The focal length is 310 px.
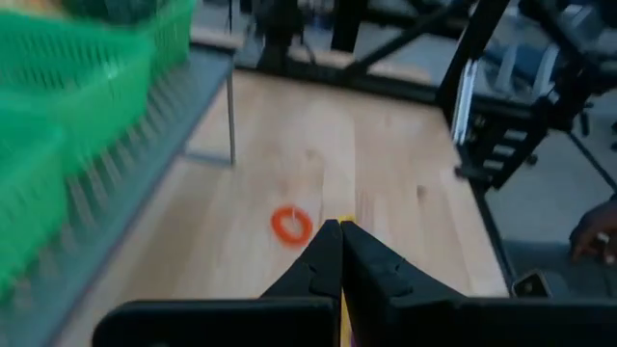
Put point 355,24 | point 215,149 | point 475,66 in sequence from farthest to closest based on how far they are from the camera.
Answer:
point 355,24 → point 475,66 → point 215,149

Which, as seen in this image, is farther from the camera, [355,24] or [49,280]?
[355,24]

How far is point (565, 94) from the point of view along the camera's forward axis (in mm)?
643

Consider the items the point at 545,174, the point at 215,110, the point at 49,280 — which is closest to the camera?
the point at 49,280

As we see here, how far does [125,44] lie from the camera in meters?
0.229

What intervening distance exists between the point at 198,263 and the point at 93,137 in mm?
182

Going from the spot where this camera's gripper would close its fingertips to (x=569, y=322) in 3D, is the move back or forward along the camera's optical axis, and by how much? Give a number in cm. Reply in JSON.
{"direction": "back", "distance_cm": 7.4}

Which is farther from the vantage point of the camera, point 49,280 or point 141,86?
point 141,86

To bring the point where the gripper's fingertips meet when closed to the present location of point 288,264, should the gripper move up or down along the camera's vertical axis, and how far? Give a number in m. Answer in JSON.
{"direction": "down", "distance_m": 0.079}

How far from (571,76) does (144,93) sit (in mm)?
771

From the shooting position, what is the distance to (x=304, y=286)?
2.43 inches

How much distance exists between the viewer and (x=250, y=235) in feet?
1.207

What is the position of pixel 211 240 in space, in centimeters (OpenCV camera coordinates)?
(-11.3, 7.3, 35.5)

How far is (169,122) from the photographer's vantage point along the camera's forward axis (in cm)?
25.1

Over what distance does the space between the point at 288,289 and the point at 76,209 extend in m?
0.181

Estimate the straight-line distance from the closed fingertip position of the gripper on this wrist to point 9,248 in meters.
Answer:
0.152

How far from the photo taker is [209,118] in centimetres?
51.3

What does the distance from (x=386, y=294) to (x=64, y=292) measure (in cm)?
16.8

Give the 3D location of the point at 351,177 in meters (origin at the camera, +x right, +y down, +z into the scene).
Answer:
(0.061, 0.002, 0.473)

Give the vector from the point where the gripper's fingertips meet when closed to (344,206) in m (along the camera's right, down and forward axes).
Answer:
(0.036, 0.022, 0.315)

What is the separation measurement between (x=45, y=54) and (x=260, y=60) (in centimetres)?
44.7

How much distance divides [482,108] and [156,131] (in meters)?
0.660

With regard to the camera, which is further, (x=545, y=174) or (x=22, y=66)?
(x=545, y=174)

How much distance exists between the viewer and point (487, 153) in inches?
28.87

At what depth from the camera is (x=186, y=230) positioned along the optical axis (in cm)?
36.0

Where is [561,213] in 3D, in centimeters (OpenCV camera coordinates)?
(133.2, 19.6, 164.0)

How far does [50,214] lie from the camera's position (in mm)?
165
